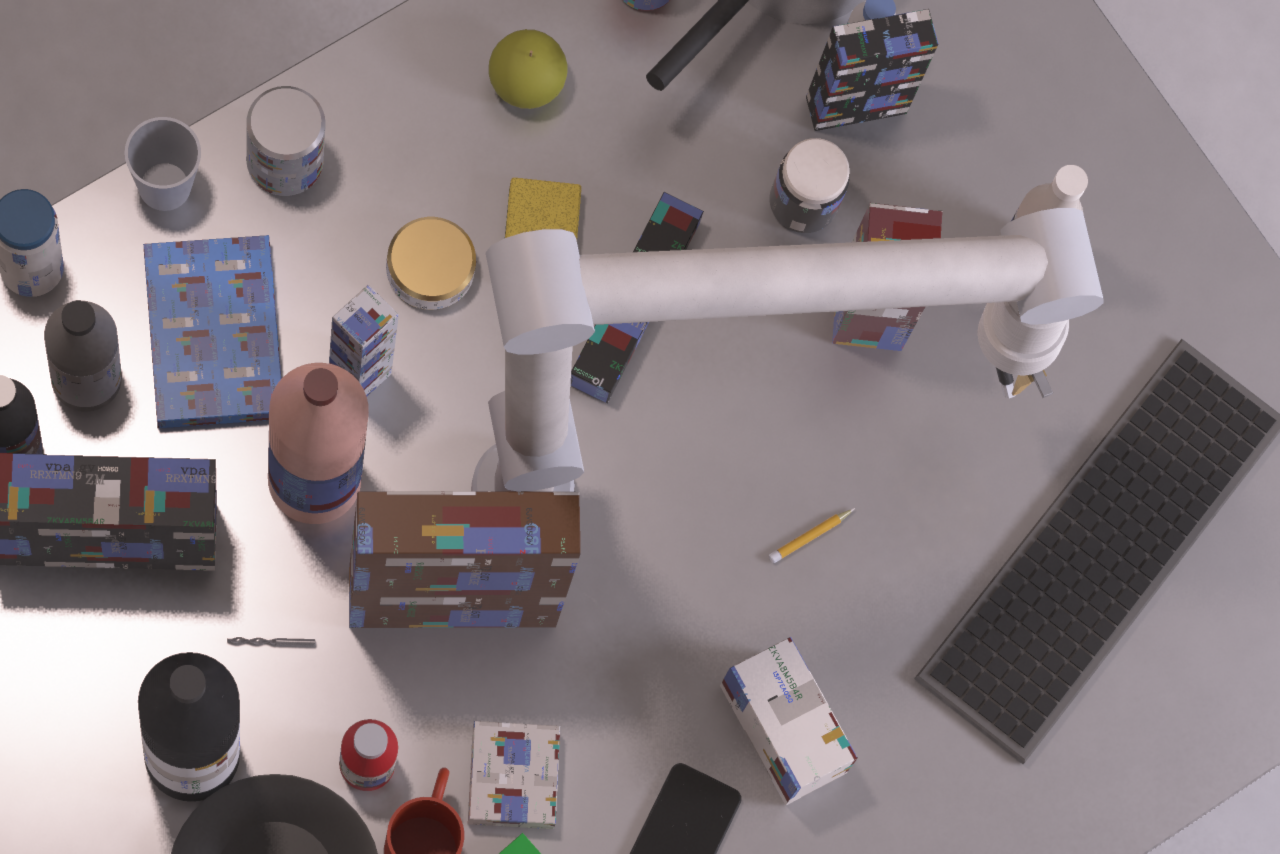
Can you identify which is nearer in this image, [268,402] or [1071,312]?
[1071,312]

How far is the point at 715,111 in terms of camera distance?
385.9 cm

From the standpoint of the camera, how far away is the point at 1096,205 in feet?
12.699

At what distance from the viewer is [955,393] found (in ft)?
12.476

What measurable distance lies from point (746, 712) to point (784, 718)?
45mm

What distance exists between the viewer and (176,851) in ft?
11.777

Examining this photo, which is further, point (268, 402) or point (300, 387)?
point (268, 402)

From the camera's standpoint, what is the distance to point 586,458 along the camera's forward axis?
12.299 feet

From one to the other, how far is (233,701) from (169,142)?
618 millimetres

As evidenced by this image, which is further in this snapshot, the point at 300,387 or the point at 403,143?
the point at 403,143

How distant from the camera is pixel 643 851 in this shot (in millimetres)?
3641

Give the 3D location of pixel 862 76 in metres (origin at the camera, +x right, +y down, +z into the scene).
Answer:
(0.211, -0.332, 3.738)

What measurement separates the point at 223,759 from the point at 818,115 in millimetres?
874

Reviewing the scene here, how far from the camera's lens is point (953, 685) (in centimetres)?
370.4

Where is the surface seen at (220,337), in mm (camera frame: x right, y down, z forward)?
(-396, -84, 3721)

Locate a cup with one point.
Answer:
(163, 161)

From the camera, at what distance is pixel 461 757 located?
3657 millimetres

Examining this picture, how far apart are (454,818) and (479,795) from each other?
6.2cm
